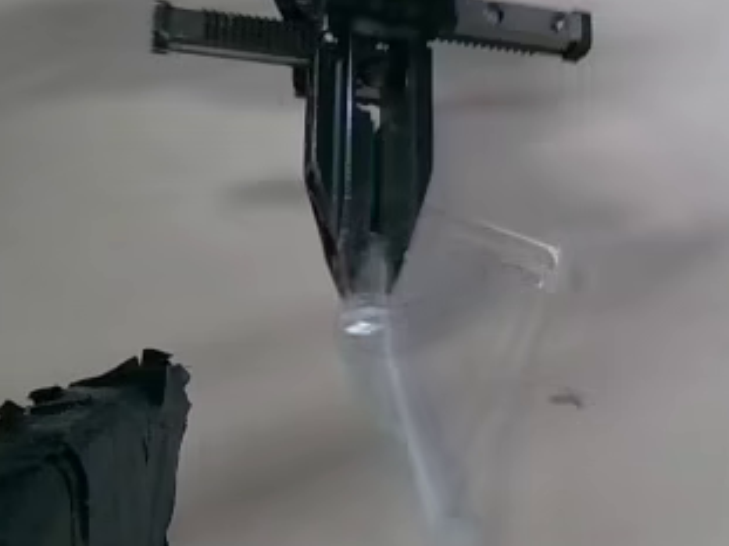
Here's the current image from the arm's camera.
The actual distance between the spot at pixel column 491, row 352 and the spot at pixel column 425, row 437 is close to 3.2 cm.
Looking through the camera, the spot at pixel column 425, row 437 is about 23.0 cm away.
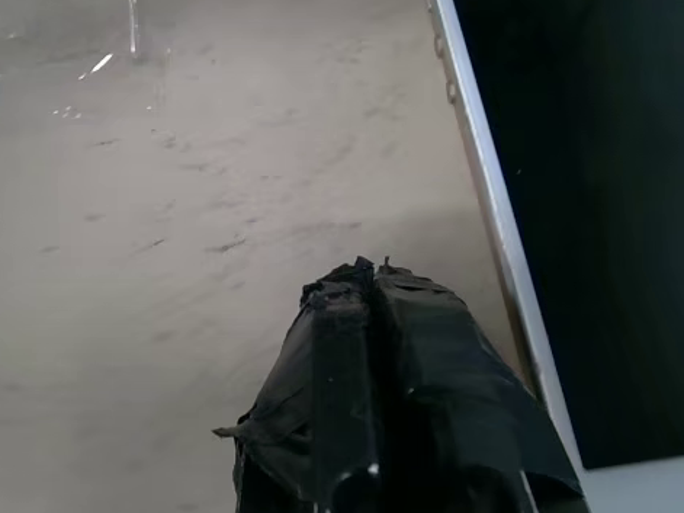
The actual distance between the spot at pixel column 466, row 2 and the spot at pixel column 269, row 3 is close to 4.4 cm.
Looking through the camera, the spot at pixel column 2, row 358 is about 11.2 cm away.
